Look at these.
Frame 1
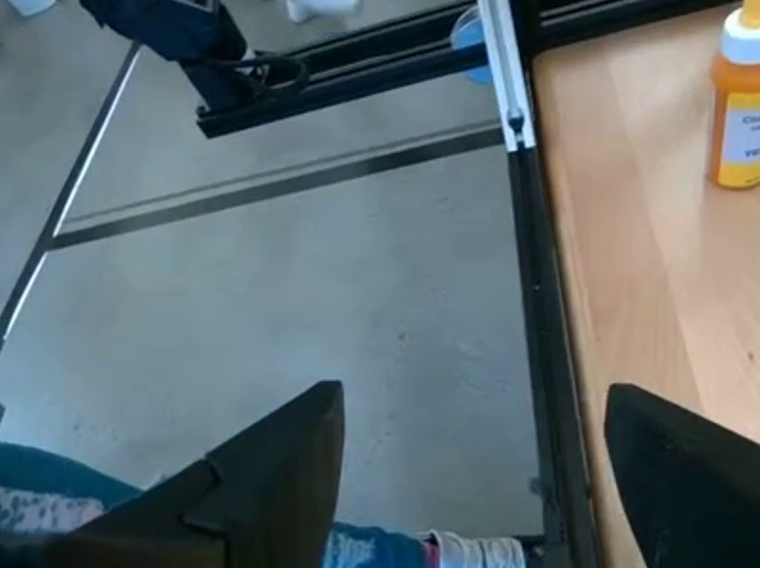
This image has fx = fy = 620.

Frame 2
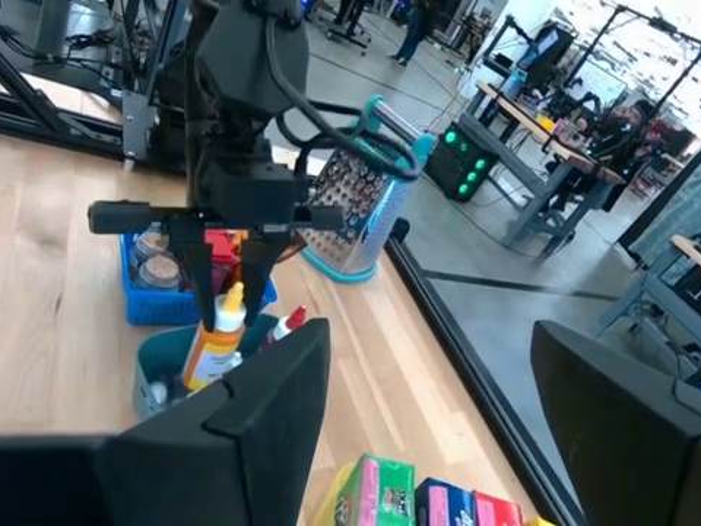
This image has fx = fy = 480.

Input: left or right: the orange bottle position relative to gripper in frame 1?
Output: Right
